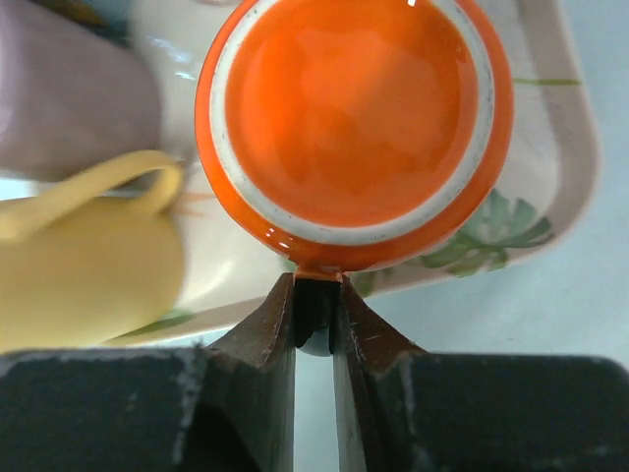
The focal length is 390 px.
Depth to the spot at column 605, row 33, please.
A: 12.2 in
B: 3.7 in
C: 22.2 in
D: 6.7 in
D
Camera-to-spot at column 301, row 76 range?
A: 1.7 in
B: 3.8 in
B
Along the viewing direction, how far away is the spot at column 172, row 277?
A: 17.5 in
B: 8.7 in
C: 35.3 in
B
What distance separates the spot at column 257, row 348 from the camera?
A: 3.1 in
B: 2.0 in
A
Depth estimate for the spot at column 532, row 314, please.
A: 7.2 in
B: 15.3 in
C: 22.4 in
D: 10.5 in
A
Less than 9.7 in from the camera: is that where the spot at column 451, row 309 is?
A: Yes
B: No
A
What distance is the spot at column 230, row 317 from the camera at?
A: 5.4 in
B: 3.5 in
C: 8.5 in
C
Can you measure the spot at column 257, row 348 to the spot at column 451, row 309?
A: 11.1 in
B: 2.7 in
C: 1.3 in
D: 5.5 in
D
